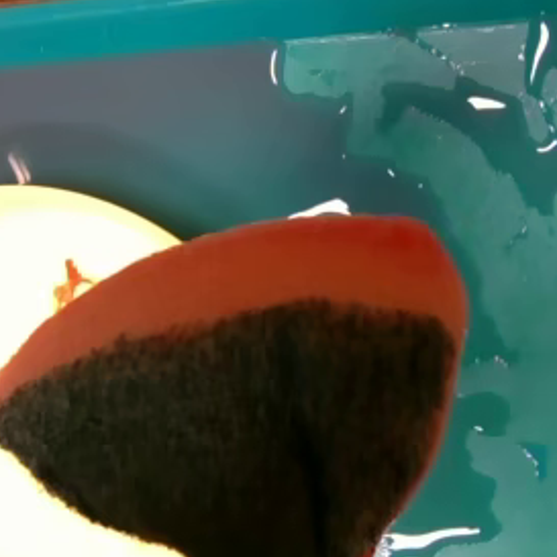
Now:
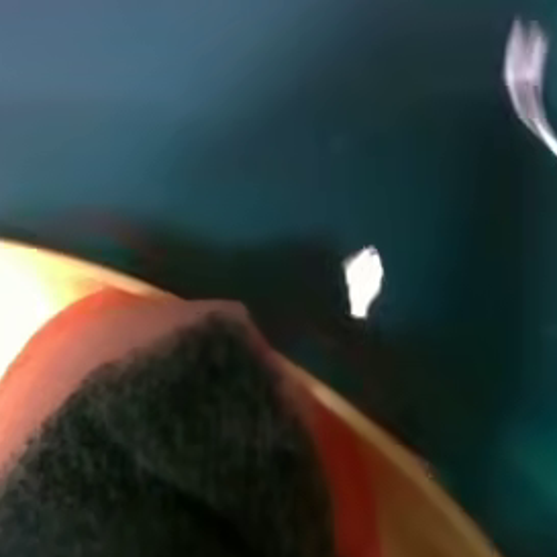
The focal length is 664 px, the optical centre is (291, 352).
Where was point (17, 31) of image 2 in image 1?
[59, 92]
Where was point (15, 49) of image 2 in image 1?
[59, 101]
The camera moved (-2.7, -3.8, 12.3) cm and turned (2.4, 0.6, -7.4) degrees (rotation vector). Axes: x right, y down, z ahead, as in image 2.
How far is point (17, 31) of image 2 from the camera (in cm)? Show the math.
Match in image 1: (59, 92)
Lens distortion: small
With the camera's turn undone = (59, 92) rotated by (-2.4, -0.6, 7.4) degrees = (88, 95)
Parallax in x = 88 − 17 = 71 px
Pixels from centre = 88 − 291 = -203 px
Depth = (focal length × move right − pixels from centre × move ahead) ÷ parallax = (664 × (-2.7) − (-203) × 12.3) ÷ 71 = (-1792.8 − (-2496.9)) ÷ 71 = 704.1 ÷ 71 = 9.9 cm
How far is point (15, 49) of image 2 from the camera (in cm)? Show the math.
Match in image 1: (59, 101)
Lens distortion: small
With the camera's turn undone = (59, 101) rotated by (-2.4, -0.6, 7.4) degrees = (87, 104)
Parallax in x = 87 − 15 = 72 px
Pixels from centre = 87 − 291 = -204 px
Depth = (focal length × move right − pixels from centre × move ahead) ÷ parallax = (664 × (-2.7) − (-204) × 12.3) ÷ 72 = (-1792.8 − (-2509.2)) ÷ 72 = 716.4 ÷ 72 = 9.9 cm
